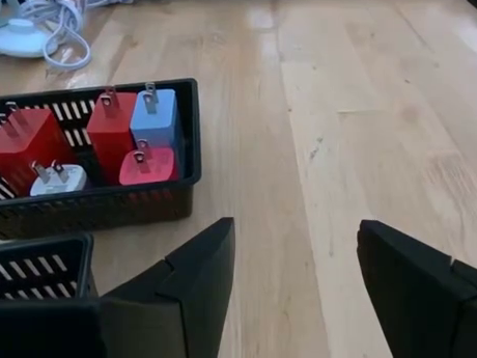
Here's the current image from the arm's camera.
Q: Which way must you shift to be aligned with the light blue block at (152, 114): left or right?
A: Left
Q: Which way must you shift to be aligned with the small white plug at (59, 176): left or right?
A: Left
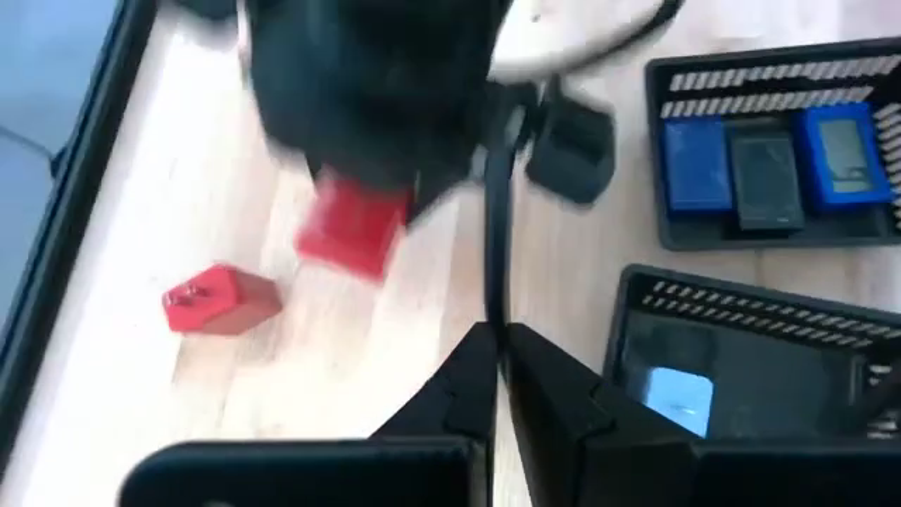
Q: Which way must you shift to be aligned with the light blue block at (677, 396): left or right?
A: Right
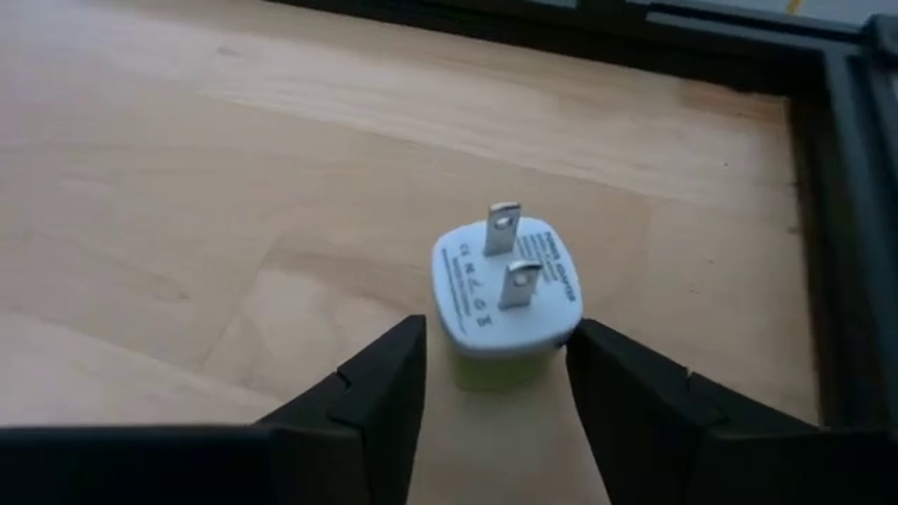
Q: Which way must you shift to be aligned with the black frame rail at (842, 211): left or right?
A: Right
